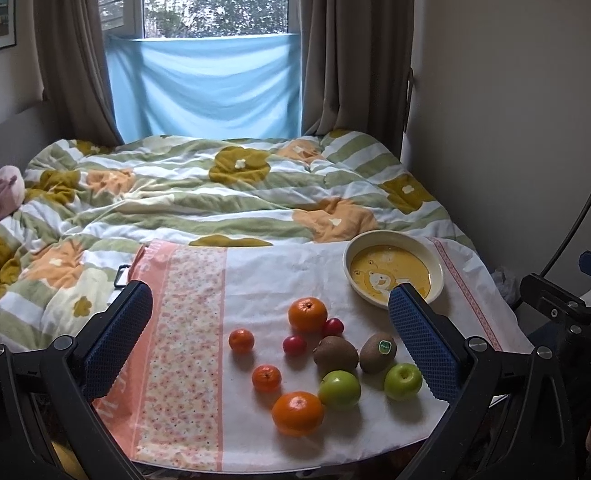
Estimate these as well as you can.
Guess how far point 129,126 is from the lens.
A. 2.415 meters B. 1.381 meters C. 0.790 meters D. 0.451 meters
B

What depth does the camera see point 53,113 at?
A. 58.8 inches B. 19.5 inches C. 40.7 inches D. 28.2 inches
C

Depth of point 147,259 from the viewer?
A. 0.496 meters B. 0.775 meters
A

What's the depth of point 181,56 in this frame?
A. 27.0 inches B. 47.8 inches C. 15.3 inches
B

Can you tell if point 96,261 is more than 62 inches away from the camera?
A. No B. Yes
A

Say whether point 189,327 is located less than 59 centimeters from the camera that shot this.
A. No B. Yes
B

